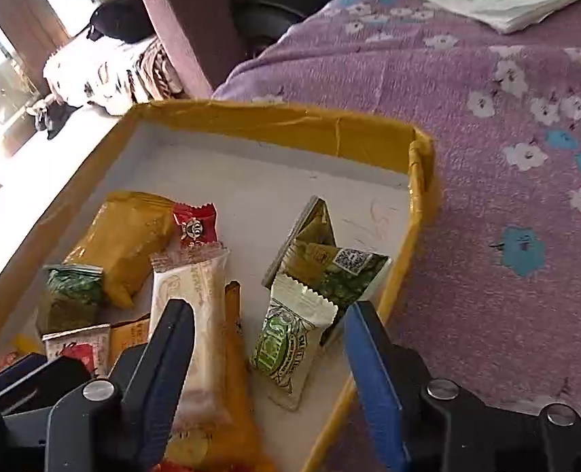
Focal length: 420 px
Between point 546,57 and point 155,56, the one more in the foreground is point 546,57.
Comparing how far point 40,424 and point 227,103 are from the camera, the nearer is point 40,424.
Measured in 3D, the distance from point 0,75 to point 155,56 is 177.9 centimetres.
From the camera's viewpoint, the closer of point 15,229 and point 397,154 is point 397,154.
